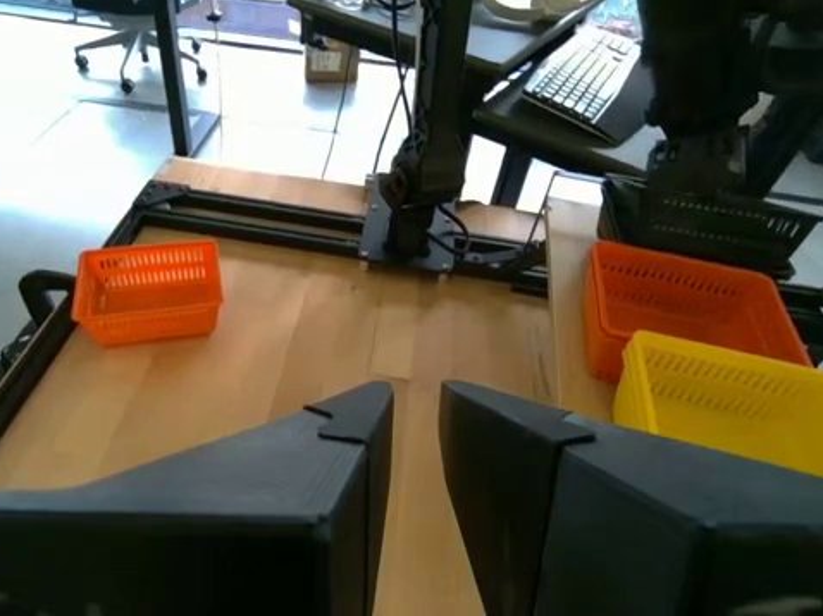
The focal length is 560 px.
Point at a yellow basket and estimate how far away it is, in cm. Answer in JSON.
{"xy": [761, 408], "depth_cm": 41.8}
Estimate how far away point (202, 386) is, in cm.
60.9
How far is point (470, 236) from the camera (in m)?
0.829
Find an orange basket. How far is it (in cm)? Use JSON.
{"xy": [148, 295], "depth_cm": 69.3}
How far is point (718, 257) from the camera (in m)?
0.521
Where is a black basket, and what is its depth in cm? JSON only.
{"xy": [742, 231], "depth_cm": 51.1}
